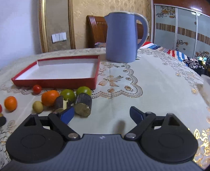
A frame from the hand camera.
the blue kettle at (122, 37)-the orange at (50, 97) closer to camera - The orange.
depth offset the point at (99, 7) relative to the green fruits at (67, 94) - 95.6 cm.
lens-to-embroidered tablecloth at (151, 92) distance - 24.5 cm.
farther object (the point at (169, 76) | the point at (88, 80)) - The point at (169, 76).
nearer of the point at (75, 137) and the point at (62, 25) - The point at (75, 137).
